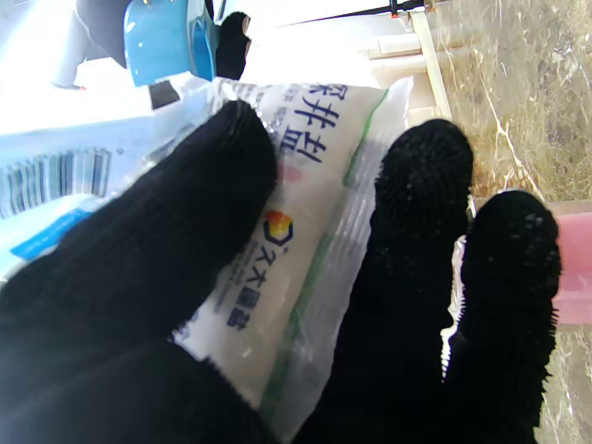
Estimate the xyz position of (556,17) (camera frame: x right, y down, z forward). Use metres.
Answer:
(0.230, -0.181, 0.301)

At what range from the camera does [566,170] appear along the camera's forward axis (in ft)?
1.004

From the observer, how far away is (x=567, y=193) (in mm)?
306

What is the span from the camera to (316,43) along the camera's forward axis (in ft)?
3.561

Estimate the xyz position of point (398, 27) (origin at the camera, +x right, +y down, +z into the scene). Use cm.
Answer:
(31.6, -60.4, 106.0)

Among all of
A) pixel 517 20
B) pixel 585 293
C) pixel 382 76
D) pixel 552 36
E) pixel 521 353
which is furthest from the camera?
pixel 382 76

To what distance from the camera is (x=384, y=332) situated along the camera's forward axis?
7.7cm

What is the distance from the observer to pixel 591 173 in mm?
270

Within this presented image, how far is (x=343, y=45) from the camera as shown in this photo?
3.454 feet

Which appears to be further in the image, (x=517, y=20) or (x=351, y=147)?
(x=517, y=20)

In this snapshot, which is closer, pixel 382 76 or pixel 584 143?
pixel 584 143

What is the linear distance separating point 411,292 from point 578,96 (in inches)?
12.32

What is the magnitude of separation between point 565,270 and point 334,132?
5.79 inches

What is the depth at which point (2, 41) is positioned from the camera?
6.536 ft

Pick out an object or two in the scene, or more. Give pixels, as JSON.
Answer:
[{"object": "printed bag", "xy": [285, 204]}]

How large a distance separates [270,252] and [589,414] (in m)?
0.371

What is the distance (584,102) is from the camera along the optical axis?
273 mm

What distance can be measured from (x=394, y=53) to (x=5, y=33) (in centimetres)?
237.8
